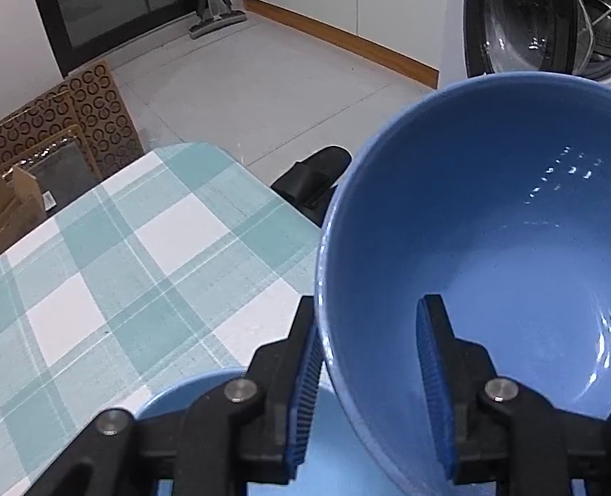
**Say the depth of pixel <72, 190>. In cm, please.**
Its depth is about 99.8 centimetres.

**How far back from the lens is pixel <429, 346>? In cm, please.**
About 10.1 centimetres.

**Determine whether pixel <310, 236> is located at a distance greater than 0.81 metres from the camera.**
Nope.

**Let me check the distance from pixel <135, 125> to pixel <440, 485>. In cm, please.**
Just about 145.7 centimetres.

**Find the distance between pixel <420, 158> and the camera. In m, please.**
Roughly 0.153 metres.

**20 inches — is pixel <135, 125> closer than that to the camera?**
Nope.

